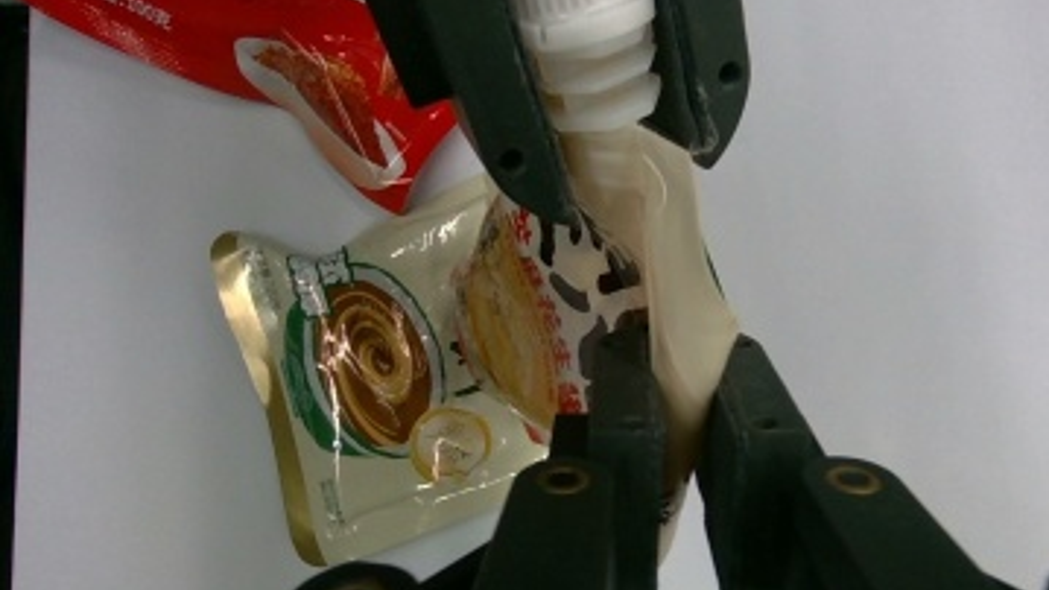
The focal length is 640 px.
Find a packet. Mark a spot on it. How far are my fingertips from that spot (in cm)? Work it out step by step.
Where the fingertips would meet: pixel (668, 375), depth ≈ 11.2 cm
Packet: pixel (401, 445), depth ≈ 22.5 cm
Ahead = object depth - fingertip depth = 22.5 - 11.2 = 11.3 cm
Right of the fingertips ≈ -8.6 cm
Down from the fingertips ≈ 3.2 cm
Straight-line distance = sqrt(ahead^2 + right^2 + down^2) = sqrt(11.3^2 + (-8.6)^2 + 3.2^2) = 14.6 cm
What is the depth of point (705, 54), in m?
0.072
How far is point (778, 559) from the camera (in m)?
0.074
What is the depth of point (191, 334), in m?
0.227
